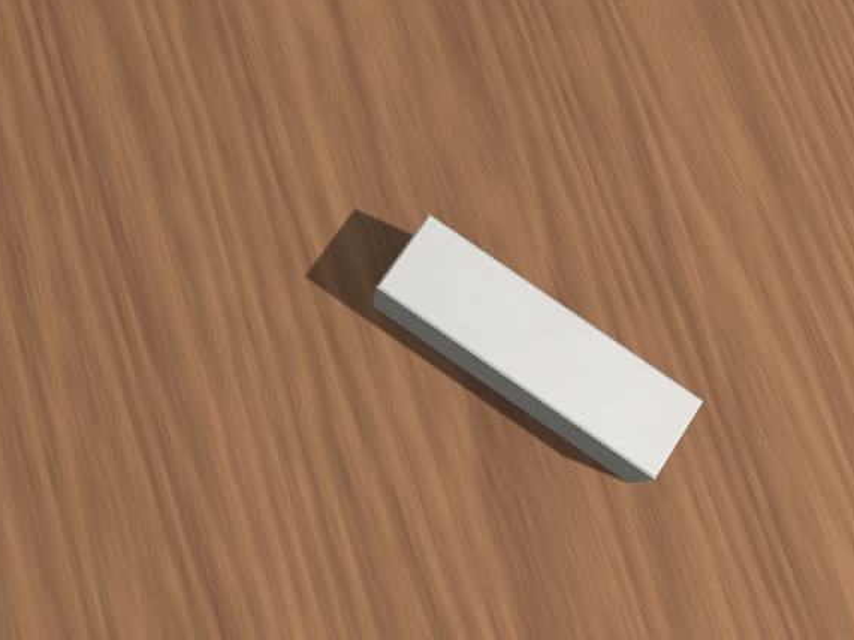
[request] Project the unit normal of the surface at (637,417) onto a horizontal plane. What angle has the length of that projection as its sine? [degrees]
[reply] 0 degrees.
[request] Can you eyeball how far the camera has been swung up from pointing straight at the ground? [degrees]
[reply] 12 degrees.
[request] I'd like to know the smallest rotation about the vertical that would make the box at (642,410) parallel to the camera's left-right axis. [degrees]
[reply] 34 degrees.
